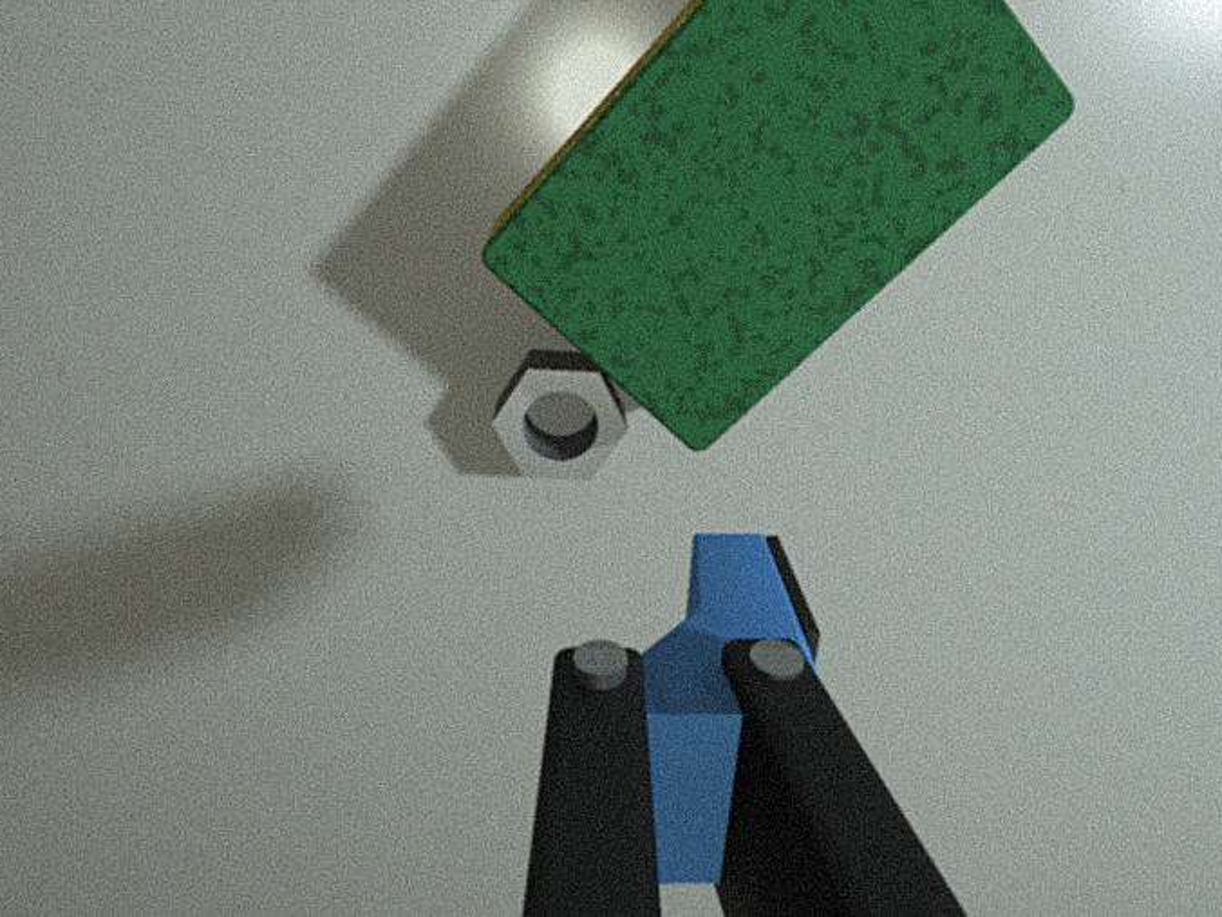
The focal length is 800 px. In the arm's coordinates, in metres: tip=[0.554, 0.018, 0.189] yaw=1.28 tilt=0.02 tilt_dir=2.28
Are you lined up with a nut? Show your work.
Nut: pixel (550, 447)
Going straight down, the gripper lands at: (784, 310)
Offset right in the picture: about -0.065 m
Offset up in the picture: about -0.038 m
Picture right, in the arm's axes = (cos(yaw), sin(yaw)) = (cos(1.28), sin(1.28)) = (0.287, 0.958)
Picture up, in the arm's axes = (-sin(yaw), cos(yaw)) = (-0.958, 0.287)
Move = offset right * picture right + offset up * picture up = -0.065 * (0.287, 0.958) + (-0.038) * (-0.958, 0.287) = (0.018, -0.073) m
Goal = tip + move = (0.554, 0.018) + (0.018, -0.073) = (0.572, -0.055) m
Length of the move = sqrt(0.018^2 + (-0.073)^2) = 0.075 m
Lined up (within 0.02 m)? 0.075 >= 0.02, so no
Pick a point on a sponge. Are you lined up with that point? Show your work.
Sponge: pixel (774, 167)
Going straight down, the gripper lands at: (784, 310)
Offset right in the picture: about -0.017 m
Offset up in the picture: about 0.042 m
Picture right, in the arm's axes = (cos(yaw), sin(yaw)) = (cos(1.28), sin(1.28)) = (0.287, 0.958)
Picture up, in the arm's axes = (-sin(yaw), cos(yaw)) = (-0.958, 0.287)
Move = offset right * picture right + offset up * picture up = -0.017 * (0.287, 0.958) + 0.042 * (-0.958, 0.287) = (-0.045, -0.004) m
Goal = tip + move = (0.554, 0.018) + (-0.045, -0.004) = (0.509, 0.014) m
Length of the move = sqrt((-0.045)^2 + (-0.004)^2) = 0.045 m
Lined up (within 0.02 m)? 0.045 >= 0.02, so no
